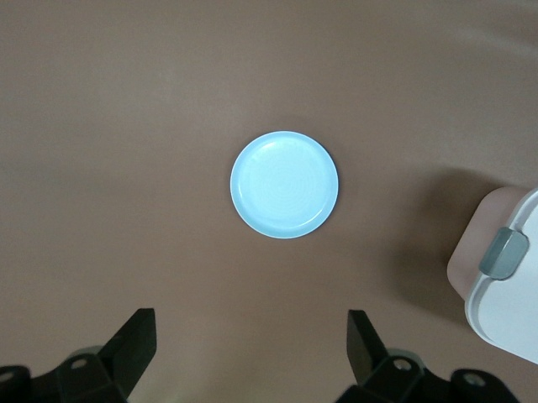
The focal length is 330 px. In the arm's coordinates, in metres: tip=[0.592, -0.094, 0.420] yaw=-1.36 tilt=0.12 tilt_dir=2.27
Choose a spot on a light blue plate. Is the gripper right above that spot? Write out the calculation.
Light blue plate: at (284, 176)
Where the gripper would land: (290, 206)
Error right in the image ≈ -0.009 m
Error up in the image ≈ 0.052 m
Image right, in the arm's axes = (cos(yaw), sin(yaw)) = (cos(-1.36), sin(-1.36)) = (0.209, -0.978)
Image up, in the arm's axes = (-sin(yaw), cos(yaw)) = (0.978, 0.209)
Move = error right * image right + error up * image up = -0.009 * (0.209, -0.978) + 0.052 * (0.978, 0.209) = (0.049, 0.020) m
New position = tip + move = (0.592, -0.094) + (0.049, 0.020) = (0.641, -0.074) m
Distance to move = sqrt(0.049^2 + 0.020^2) = 0.053 m
Lined up (within 0.02 m)? 0.053 >= 0.02, so no
